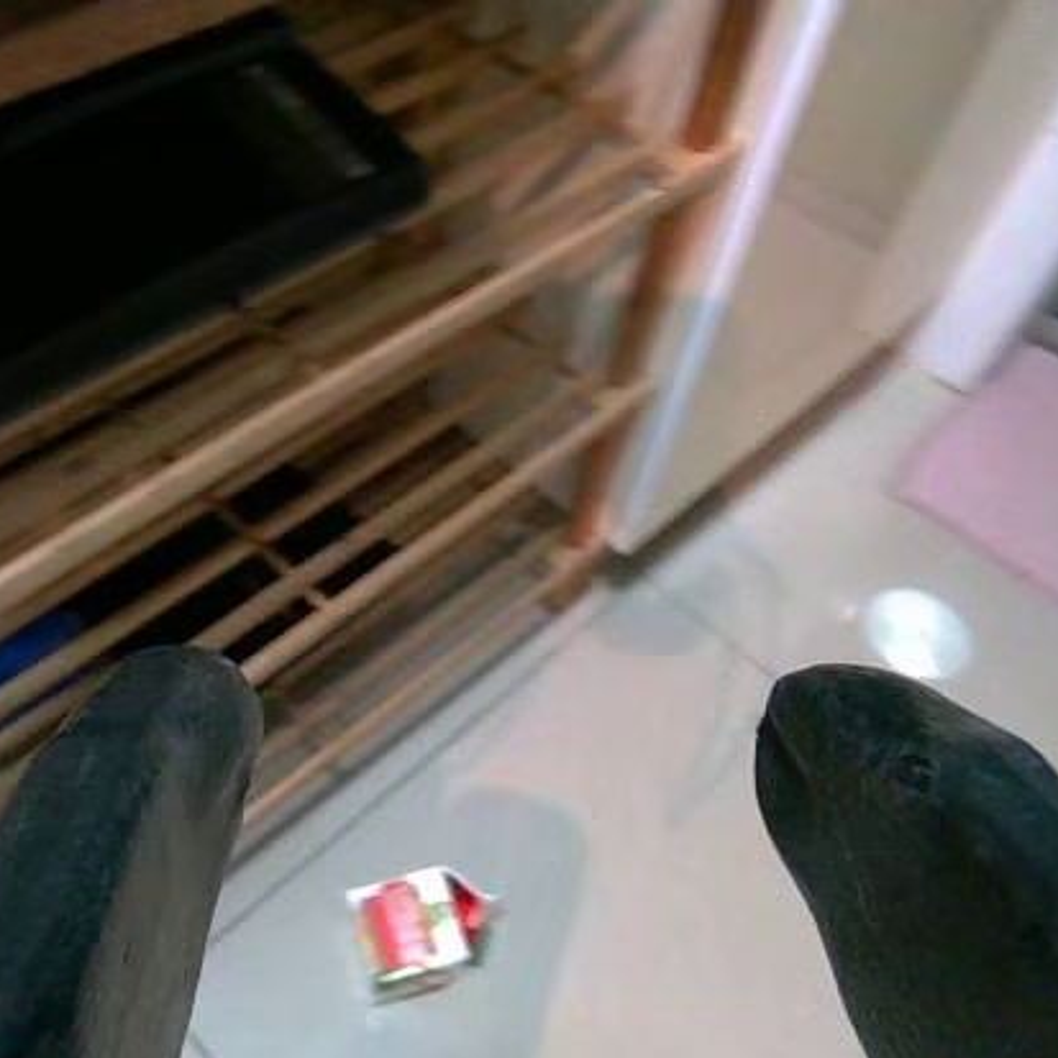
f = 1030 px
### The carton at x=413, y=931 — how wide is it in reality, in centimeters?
9.6 cm.

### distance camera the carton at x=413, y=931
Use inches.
28.5 in.

